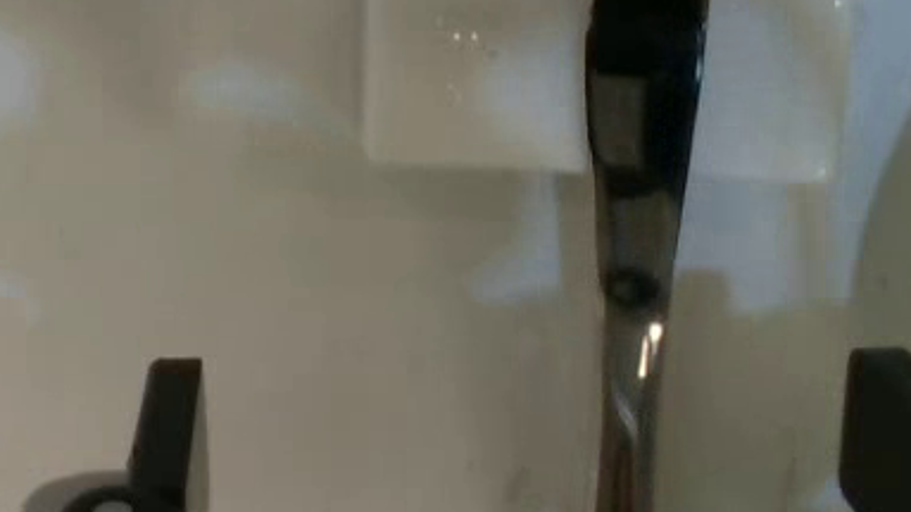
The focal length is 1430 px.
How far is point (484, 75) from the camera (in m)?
0.231
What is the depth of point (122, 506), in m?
0.129
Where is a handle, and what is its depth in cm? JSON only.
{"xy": [631, 458], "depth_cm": 24.1}
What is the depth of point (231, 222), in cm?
25.4
